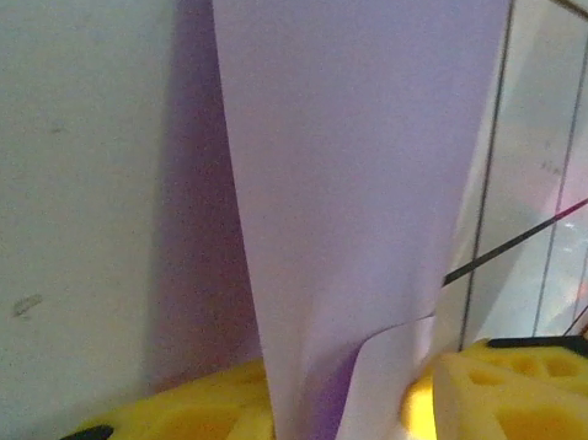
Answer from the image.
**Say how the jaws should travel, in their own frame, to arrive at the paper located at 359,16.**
left by 0.2 cm, up by 6.1 cm, forward by 3.9 cm

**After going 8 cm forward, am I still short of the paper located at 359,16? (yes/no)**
no

